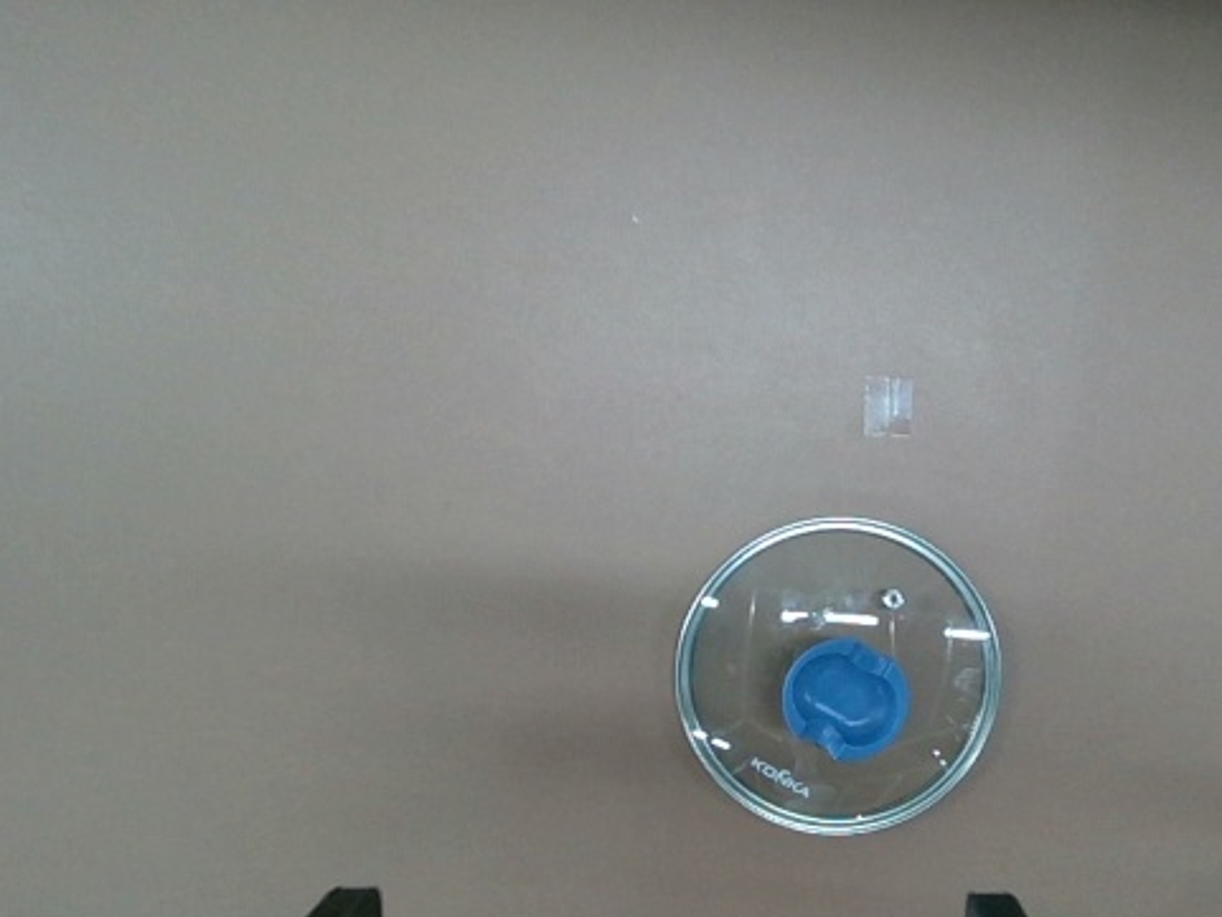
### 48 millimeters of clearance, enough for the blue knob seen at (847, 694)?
nope

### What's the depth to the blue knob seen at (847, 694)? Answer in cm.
Close to 47.3 centimeters.

